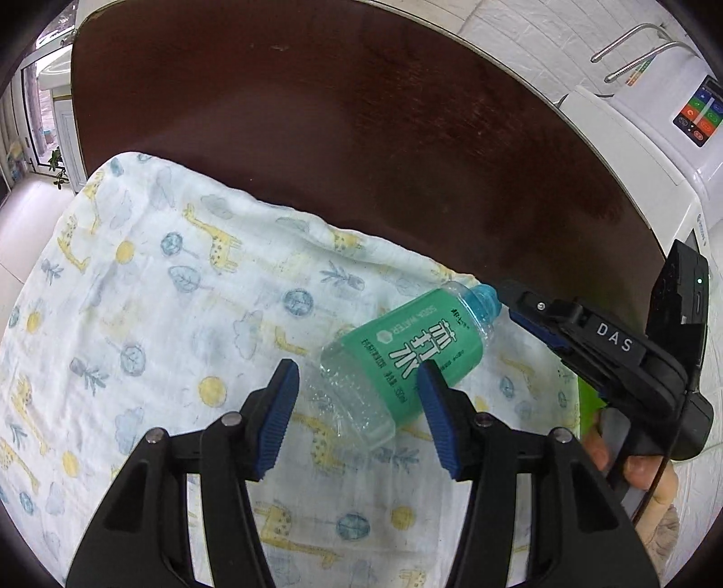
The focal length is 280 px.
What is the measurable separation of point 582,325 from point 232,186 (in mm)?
225

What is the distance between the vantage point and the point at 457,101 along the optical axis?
10.8 cm

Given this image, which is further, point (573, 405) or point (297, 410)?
point (573, 405)

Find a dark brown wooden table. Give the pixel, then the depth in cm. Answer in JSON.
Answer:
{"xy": [361, 135], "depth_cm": 13.3}

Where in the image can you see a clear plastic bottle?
(406, 343)

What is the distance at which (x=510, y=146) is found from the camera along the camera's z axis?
0.121 meters

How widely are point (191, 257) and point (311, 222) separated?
87 millimetres

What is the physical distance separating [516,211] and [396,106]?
0.101 meters

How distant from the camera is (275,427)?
0.082 metres

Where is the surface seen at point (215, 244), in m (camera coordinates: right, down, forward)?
(-0.104, -0.036, 0.173)

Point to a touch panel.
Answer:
(700,113)

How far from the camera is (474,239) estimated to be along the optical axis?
0.182 m

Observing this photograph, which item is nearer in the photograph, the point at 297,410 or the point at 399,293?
the point at 297,410

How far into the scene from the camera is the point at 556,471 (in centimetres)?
4.9

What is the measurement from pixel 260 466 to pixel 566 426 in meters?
0.309

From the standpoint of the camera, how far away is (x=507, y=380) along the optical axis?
0.211 metres

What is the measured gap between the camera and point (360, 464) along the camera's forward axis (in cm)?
14.2

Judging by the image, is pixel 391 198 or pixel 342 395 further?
pixel 391 198

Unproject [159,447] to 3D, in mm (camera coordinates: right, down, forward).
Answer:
(-59, 44, 56)

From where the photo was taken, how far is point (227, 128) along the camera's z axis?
0.429 feet
